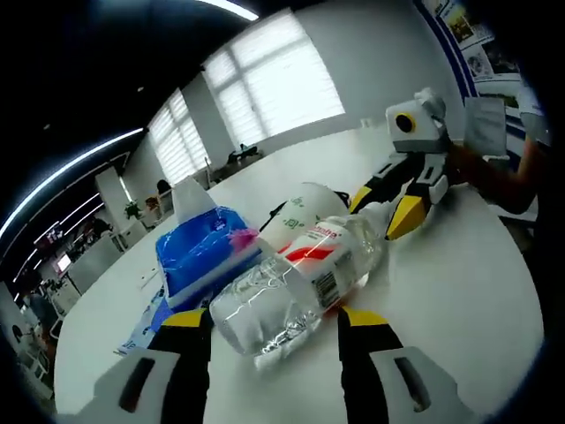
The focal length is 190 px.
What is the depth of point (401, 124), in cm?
16.9
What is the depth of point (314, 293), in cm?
11.3
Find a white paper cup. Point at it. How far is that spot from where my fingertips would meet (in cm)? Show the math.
Where the fingertips would meet: pixel (276, 294), depth ≈ 12.4 cm
White paper cup: pixel (314, 202), depth ≈ 18.2 cm
Forward = object depth − fingertip depth = 18.2 − 12.4 = 5.8 cm
Right of the fingertips ≈ 3.7 cm
Down from the fingertips ≈ -7.0 cm
Straight-line distance = √(forward² + right² + down²) = √(5.8² + 3.7² + (-7.0)²) = 9.8 cm
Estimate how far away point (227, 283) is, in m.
0.190
